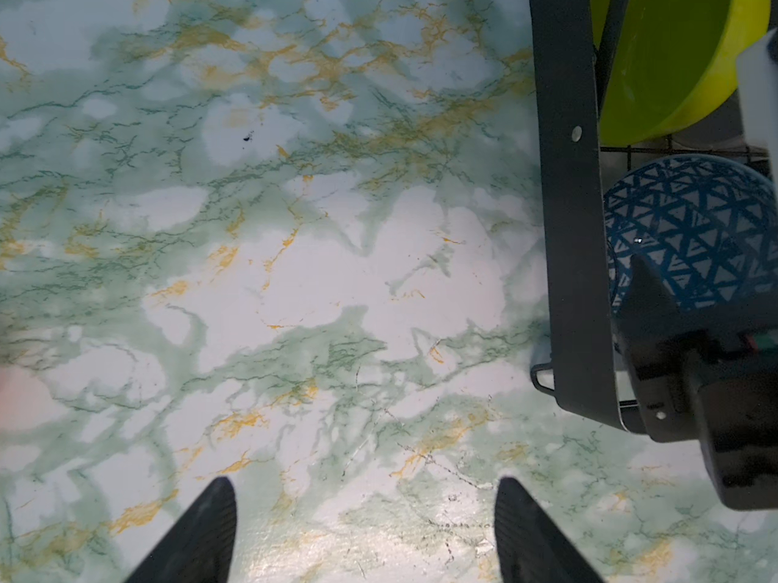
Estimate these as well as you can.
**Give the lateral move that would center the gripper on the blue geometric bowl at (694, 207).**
Looks like 0.191 m to the right.

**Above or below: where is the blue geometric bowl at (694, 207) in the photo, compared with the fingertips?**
The blue geometric bowl at (694, 207) appears above the fingertips in the photo.

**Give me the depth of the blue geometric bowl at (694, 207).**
Somewhere near 0.232 m.

